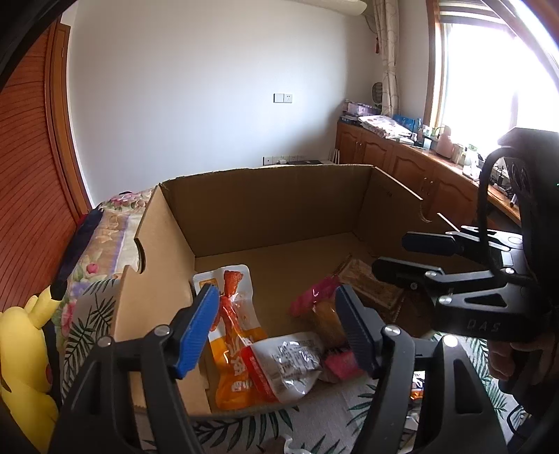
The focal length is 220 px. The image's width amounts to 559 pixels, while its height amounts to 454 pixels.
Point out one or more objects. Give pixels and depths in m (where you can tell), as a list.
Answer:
- pink-wrapped bun (321, 311): 0.204 m
- open cardboard box (279, 202): 0.286 m
- brown flat pack (370, 283): 0.246 m
- yellow plush toy (24, 356)
- orange snack pack (232, 314): 0.210 m

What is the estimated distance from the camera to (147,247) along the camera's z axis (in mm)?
158

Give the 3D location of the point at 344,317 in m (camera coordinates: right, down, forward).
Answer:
(0.032, 0.040, 0.093)

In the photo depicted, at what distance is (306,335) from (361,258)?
0.529 feet

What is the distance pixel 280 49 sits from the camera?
1.316 m

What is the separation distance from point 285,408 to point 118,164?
6.787 feet

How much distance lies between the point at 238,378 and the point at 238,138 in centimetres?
186.6

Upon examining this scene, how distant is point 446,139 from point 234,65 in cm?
170.6

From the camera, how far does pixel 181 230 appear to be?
26.7cm

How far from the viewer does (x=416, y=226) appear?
22.7cm

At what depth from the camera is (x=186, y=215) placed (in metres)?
0.257

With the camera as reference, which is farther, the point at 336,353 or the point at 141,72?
the point at 141,72

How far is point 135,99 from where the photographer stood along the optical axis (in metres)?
1.185

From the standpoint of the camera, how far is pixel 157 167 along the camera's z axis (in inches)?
63.71

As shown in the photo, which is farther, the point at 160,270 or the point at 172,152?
the point at 172,152

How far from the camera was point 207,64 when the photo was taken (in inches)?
48.85

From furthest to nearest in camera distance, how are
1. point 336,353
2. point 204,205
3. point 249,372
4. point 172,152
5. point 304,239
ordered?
1. point 172,152
2. point 304,239
3. point 204,205
4. point 336,353
5. point 249,372

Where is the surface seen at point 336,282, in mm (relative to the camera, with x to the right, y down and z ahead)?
(69, 59, 243)
